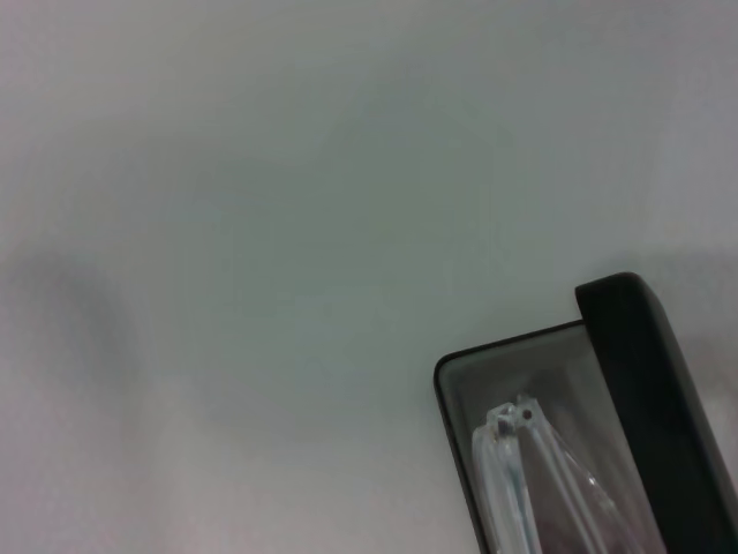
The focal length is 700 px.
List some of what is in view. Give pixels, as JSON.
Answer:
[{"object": "case", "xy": [646, 394]}, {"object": "glasses", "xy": [531, 463]}]

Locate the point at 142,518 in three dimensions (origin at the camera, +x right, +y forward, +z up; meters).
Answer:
(-0.087, 0.261, -0.089)

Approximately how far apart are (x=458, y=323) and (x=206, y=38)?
0.558 ft

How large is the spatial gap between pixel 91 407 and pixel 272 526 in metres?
0.084

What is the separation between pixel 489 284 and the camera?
0.277m

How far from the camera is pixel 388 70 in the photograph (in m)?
0.304

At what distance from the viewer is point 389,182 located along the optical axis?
0.953 ft

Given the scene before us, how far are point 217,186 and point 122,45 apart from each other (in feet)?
0.273

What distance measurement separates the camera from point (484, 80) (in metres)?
0.299

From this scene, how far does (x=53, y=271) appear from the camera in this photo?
28.9cm

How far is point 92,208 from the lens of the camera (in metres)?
0.296

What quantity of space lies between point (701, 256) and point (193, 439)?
0.679ft

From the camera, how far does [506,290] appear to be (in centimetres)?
27.6

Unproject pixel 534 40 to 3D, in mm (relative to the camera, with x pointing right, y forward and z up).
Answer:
(68, 302, 102)

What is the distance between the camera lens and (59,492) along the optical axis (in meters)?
0.265
